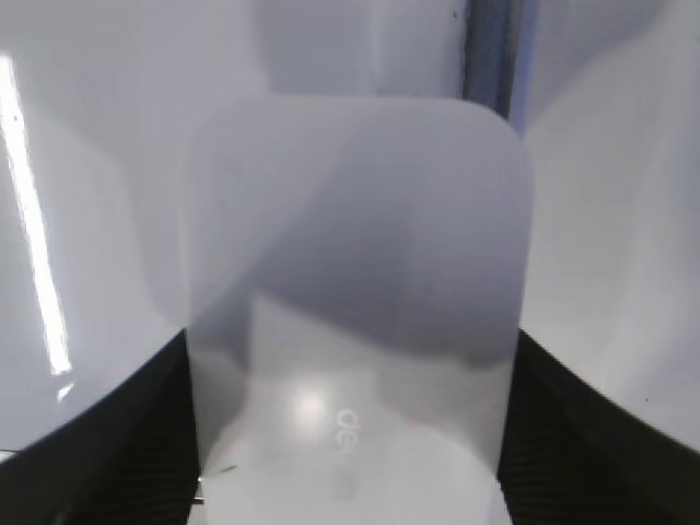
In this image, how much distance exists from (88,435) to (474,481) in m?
0.07

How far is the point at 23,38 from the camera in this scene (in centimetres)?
15.4

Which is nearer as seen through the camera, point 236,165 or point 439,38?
point 236,165

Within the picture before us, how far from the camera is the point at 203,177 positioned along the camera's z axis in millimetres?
89

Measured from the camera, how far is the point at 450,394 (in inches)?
3.92

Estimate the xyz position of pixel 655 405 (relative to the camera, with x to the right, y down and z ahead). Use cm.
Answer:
(11.2, 6.0, 20.0)

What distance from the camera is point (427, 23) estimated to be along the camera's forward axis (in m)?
0.15

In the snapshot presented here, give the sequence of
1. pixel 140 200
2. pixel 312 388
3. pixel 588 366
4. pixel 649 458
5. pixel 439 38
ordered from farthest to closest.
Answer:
pixel 588 366 → pixel 140 200 → pixel 439 38 → pixel 312 388 → pixel 649 458

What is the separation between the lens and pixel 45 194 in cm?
17.1

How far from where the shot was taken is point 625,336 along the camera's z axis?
189mm

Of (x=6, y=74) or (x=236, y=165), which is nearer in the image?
(x=236, y=165)

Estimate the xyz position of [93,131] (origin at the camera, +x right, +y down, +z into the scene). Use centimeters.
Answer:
(-7.8, -3.3, 16.3)

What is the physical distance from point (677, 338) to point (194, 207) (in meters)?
0.18

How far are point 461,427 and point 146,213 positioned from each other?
120 mm

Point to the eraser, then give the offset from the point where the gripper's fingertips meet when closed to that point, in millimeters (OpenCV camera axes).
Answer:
(357, 295), offset (2, -16, -28)

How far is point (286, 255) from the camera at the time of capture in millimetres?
92

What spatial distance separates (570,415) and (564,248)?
10.7 cm

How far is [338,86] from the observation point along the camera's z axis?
6.11 inches
